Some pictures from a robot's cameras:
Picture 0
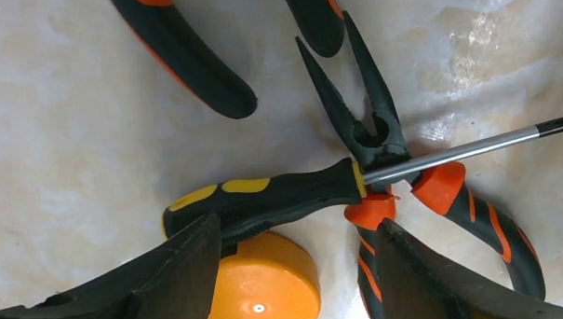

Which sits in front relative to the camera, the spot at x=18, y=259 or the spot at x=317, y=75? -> spot at x=317, y=75
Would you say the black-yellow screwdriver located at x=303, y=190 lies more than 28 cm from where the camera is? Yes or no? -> no
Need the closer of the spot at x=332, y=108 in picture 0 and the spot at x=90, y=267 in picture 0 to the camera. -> spot at x=332, y=108 in picture 0
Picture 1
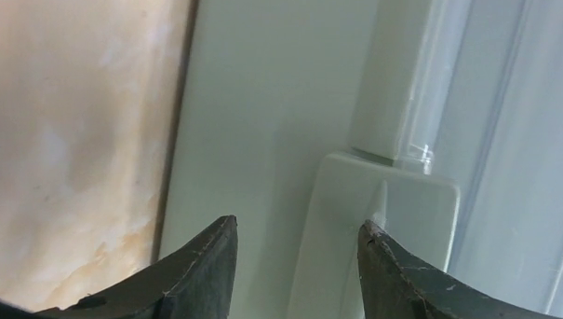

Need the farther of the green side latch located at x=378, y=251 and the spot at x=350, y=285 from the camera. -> spot at x=350, y=285
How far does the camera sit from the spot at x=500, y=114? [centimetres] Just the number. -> 17
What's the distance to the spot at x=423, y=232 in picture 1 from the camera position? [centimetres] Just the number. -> 15
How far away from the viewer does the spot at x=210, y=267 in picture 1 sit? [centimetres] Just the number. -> 10
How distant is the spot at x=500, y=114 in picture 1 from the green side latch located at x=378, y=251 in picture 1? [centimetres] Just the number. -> 10
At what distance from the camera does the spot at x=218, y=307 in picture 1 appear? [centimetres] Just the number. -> 11
